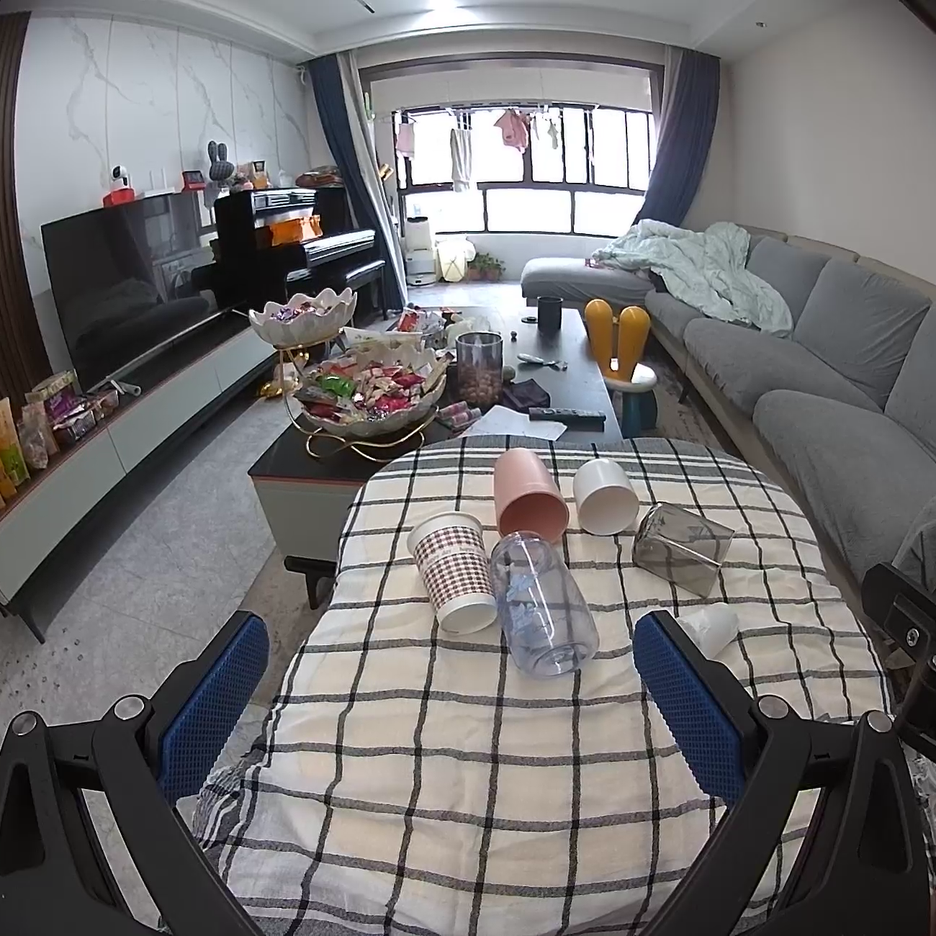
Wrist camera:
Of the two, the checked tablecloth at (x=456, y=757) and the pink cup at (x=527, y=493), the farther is the pink cup.
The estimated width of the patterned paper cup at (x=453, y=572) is 6 cm.
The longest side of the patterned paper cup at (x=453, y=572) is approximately 11 cm.
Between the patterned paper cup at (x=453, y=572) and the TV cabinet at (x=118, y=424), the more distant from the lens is the TV cabinet.
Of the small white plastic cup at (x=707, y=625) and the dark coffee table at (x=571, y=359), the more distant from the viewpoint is the dark coffee table.
